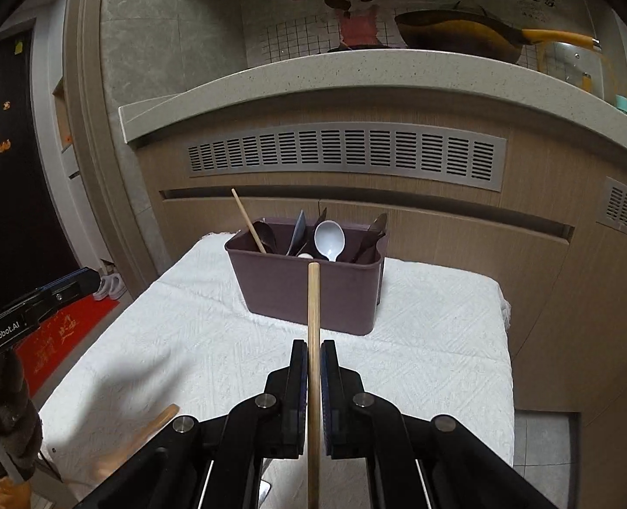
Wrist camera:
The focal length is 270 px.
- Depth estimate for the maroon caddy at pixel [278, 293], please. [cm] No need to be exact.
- 32 cm
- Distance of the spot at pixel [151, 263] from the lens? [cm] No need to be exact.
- 67 cm
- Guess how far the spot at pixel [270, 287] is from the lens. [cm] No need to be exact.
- 32 cm
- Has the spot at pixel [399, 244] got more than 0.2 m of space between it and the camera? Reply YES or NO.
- YES
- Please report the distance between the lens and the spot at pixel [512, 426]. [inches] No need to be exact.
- 7 in
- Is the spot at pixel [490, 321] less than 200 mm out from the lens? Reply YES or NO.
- NO
